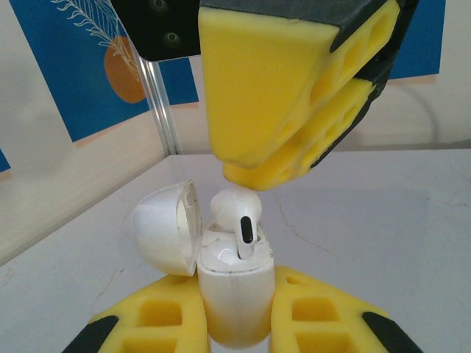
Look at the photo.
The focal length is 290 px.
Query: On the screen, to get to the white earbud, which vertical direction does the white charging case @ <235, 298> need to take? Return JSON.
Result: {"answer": "up"}
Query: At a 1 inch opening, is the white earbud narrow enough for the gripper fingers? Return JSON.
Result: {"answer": true}
